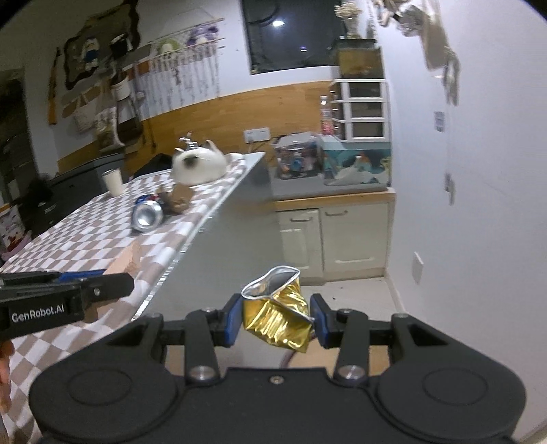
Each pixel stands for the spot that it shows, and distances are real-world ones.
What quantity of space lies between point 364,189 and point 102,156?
6.464ft

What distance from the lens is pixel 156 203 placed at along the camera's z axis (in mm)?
447

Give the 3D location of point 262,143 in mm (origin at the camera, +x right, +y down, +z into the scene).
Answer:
(-107, -609, 1585)

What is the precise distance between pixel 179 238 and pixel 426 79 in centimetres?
76.9

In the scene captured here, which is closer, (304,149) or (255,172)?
(255,172)

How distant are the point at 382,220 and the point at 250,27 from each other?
1.492 metres

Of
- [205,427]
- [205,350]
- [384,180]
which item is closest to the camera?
[205,427]

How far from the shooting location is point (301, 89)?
1.406 metres

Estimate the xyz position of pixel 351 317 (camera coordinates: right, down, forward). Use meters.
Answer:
(0.028, 0.031, 0.093)

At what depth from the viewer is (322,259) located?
1294 mm

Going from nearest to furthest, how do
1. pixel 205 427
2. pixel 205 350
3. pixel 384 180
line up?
pixel 205 427, pixel 205 350, pixel 384 180

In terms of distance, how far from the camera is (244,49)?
4.318 ft

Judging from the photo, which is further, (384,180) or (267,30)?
(267,30)

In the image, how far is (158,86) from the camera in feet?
4.709

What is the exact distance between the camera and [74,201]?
58.49 inches

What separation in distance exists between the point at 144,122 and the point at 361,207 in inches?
63.55

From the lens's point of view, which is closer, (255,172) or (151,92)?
(255,172)

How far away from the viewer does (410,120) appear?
75.7 centimetres

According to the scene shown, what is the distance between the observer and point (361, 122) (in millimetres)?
988

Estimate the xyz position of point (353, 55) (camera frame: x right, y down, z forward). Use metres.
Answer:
(0.318, -0.780, 0.855)

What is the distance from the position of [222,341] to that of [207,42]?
1830mm

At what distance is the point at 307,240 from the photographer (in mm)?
1239

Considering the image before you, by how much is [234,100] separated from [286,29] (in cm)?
62.3
